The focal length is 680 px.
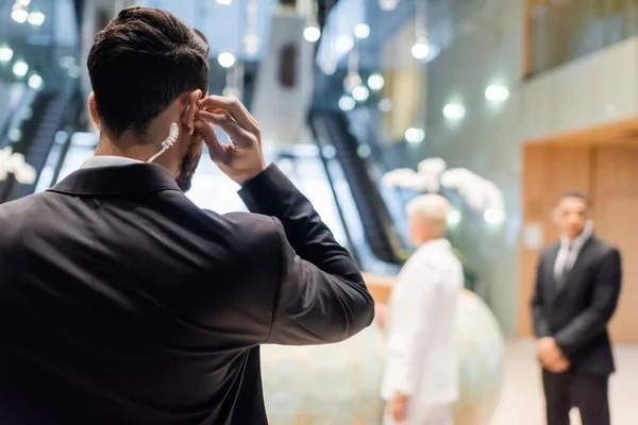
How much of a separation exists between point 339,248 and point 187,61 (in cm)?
35

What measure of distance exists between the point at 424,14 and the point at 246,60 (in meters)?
4.82

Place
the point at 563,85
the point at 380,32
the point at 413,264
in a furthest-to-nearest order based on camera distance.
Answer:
the point at 380,32 > the point at 563,85 > the point at 413,264

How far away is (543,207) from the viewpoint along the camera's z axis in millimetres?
9297

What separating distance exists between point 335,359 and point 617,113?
5185mm

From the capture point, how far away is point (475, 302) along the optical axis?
13.6ft

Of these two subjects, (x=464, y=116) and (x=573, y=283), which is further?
(x=464, y=116)

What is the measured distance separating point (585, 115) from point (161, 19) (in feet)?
25.1

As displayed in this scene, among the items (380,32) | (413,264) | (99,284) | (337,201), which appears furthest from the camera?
(380,32)

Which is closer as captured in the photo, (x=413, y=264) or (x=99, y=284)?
(x=99, y=284)

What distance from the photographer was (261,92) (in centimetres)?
1650

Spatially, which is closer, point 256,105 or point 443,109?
point 443,109

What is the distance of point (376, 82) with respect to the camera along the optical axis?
602 inches

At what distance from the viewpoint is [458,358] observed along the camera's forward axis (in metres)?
3.75

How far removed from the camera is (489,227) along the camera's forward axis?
10078 millimetres

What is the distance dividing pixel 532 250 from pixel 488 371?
18.9ft

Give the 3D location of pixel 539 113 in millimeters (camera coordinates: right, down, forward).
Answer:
(2895, -1305, 8906)

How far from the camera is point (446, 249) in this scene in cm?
326

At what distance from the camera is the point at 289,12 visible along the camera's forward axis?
1501cm

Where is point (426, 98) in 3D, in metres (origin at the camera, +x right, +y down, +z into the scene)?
(2.03, -2.15, 12.75)

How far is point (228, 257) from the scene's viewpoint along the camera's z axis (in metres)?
0.87

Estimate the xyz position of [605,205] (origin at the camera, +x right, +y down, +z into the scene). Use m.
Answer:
(3.97, -0.10, 9.40)

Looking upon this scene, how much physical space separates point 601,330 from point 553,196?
5.97 meters
